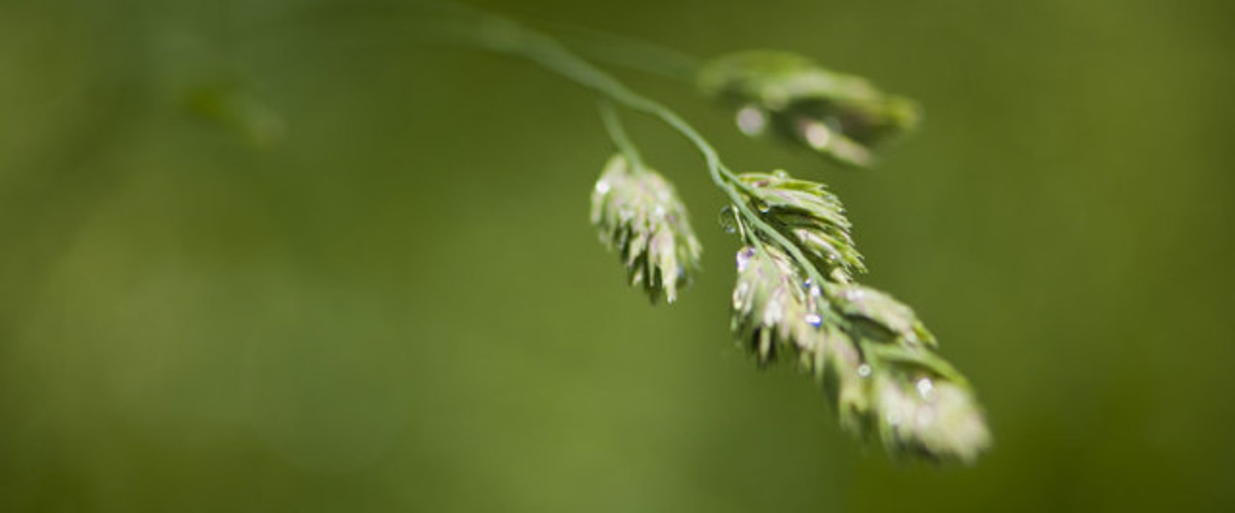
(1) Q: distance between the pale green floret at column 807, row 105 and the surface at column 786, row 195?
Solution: about 0.014 m
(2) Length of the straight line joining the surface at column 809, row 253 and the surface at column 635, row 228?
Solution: about 0.010 m
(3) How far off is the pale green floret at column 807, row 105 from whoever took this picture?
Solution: about 0.079 m
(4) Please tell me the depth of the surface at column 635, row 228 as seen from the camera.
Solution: about 0.069 m
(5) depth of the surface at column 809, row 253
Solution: about 0.066 m
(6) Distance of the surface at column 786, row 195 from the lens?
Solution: about 0.067 m
